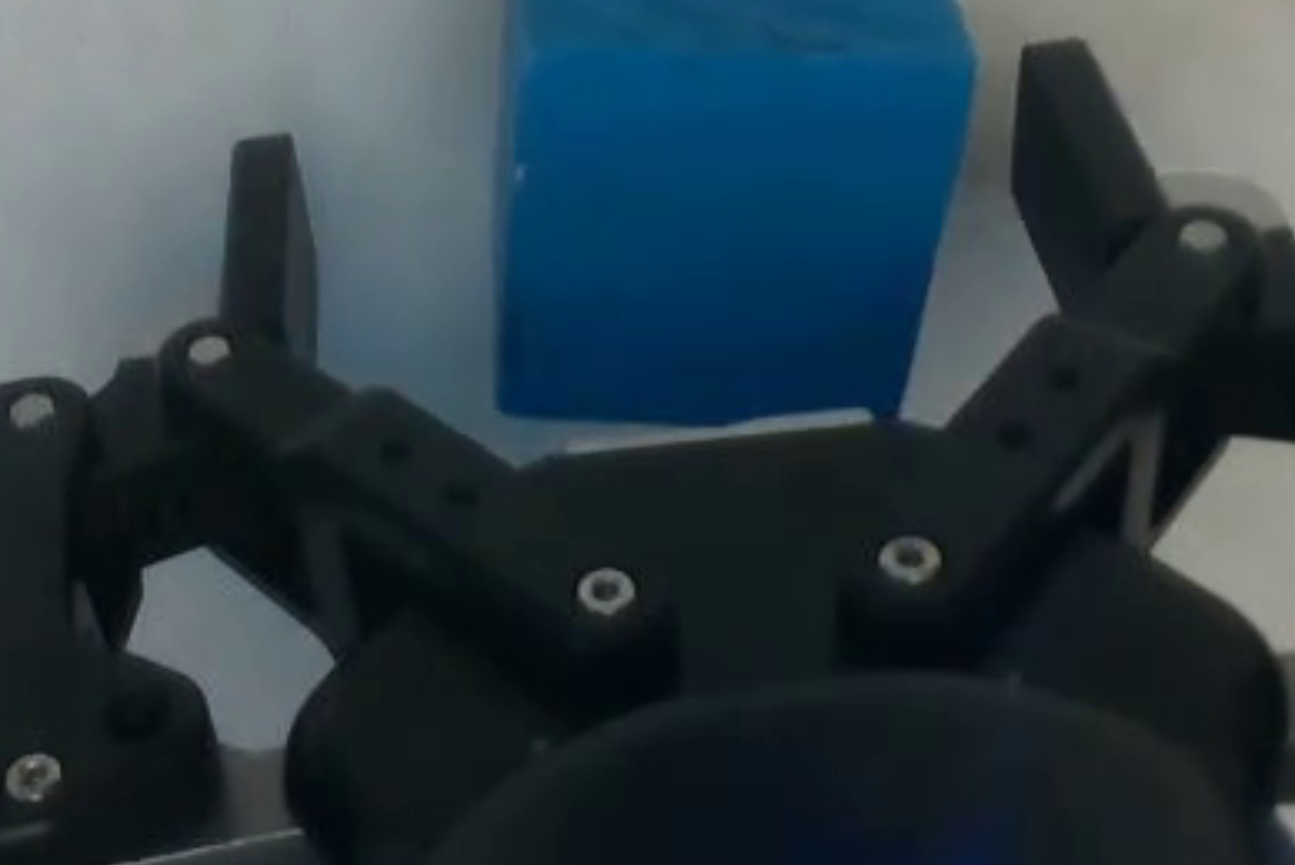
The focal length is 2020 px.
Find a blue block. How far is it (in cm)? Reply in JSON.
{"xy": [735, 55], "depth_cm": 20.9}
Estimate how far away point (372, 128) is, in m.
0.274
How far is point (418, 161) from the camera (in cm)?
27.7
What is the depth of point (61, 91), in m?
0.271
